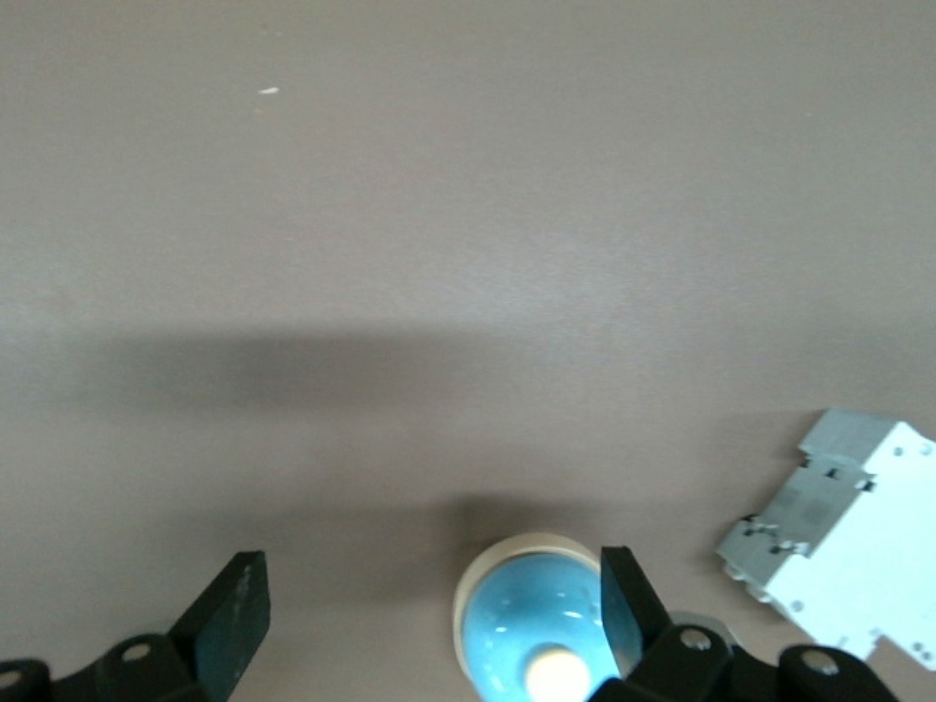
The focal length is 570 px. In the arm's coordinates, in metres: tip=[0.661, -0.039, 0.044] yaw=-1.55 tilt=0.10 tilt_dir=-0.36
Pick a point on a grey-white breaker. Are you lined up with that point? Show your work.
Grey-white breaker: pixel (827, 534)
Where the gripper would land: (436, 510)
Offset right in the picture ≈ 0.129 m
Offset up in the picture ≈ -0.002 m
Picture right, in the arm's axes = (cos(yaw), sin(yaw)) = (cos(-1.55), sin(-1.55)) = (0.021, -1.000)
Picture up, in the arm's axes = (-sin(yaw), cos(yaw)) = (1.000, 0.021)
Move = offset right · picture right + offset up · picture up = 0.129 · (0.021, -1.000) + (-0.002) · (1.000, 0.021) = (0.001, -0.129) m
New position = tip + move = (0.661, -0.039) + (0.001, -0.129) = (0.662, -0.168) m
Distance to move = √(0.001² + (-0.129)²) = 0.129 m
Lined up (within 0.02 m)? 0.129 ≥ 0.02, so no
